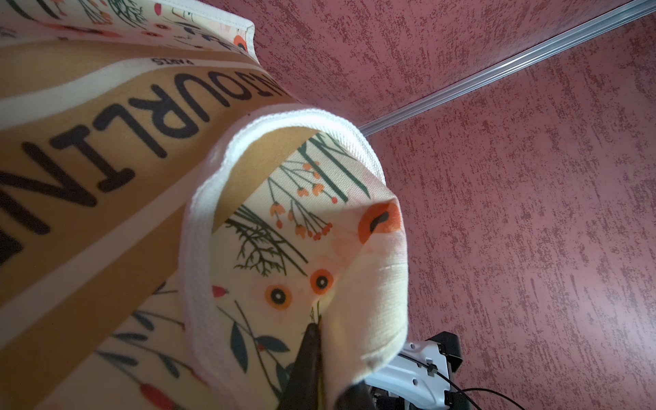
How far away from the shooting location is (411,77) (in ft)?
2.18

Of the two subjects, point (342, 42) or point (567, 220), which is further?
point (567, 220)

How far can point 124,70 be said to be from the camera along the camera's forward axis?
110 millimetres

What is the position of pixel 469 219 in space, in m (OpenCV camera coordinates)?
(0.479, 0.048, 0.768)

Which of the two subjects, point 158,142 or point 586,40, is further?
point 586,40

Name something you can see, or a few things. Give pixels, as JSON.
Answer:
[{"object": "cloth", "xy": [369, 294]}]

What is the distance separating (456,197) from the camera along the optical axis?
2.578ft

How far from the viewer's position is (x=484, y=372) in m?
0.74

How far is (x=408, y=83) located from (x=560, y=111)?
44.3cm

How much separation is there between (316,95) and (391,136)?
0.38 meters

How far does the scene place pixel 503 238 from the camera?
0.73 metres

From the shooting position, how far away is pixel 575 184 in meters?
0.65

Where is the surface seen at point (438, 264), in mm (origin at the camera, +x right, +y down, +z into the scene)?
(395, 200, 807)

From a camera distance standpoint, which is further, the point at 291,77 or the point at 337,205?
the point at 291,77

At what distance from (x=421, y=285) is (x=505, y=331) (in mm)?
265

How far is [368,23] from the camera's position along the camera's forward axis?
453 millimetres

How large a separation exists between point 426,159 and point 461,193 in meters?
0.16

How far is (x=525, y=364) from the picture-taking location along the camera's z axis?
0.69m
